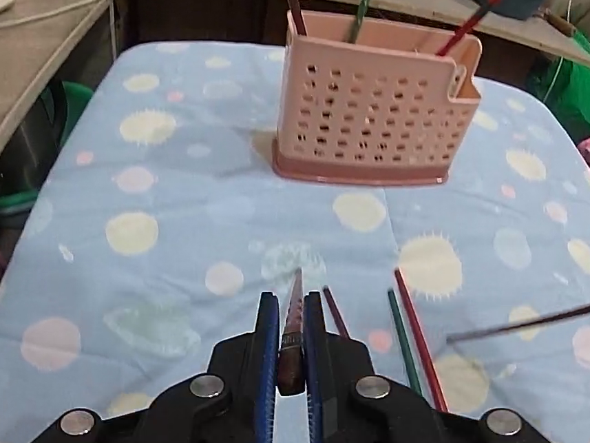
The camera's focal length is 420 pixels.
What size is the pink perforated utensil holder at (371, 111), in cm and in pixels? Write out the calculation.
Actual size ≈ 16.0 cm
Opposite edges: (369, 185), (389, 21)
Size in pixels = √((389 − 369)² + (185 − 21)²) = 165 px
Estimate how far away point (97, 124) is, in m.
0.431
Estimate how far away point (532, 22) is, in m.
0.896
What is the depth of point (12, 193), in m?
0.544
